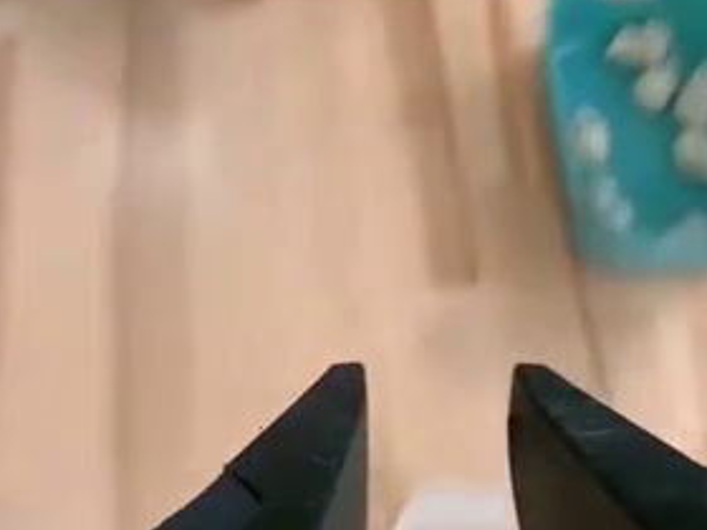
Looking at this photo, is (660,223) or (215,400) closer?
(215,400)

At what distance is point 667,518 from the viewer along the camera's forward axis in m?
0.067

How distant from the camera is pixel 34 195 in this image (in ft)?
1.286

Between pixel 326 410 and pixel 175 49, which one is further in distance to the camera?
pixel 175 49

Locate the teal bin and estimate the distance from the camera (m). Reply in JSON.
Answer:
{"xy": [685, 109], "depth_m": 0.410}

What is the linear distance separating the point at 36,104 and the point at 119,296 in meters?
0.113

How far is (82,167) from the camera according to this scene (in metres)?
0.399

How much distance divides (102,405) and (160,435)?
1.13 inches

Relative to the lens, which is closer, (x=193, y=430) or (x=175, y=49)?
(x=193, y=430)

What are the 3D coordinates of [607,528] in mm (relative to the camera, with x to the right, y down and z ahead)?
(23, 24, 74)

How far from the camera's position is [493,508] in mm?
346

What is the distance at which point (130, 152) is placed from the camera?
40.4cm

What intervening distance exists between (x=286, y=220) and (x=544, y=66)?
0.162 metres

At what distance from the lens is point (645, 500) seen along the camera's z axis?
0.070m

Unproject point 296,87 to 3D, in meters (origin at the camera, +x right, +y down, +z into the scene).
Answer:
(-0.029, -0.091, 0.424)

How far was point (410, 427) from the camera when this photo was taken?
1.173ft

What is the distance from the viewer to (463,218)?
1.310ft

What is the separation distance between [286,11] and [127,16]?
0.273 ft
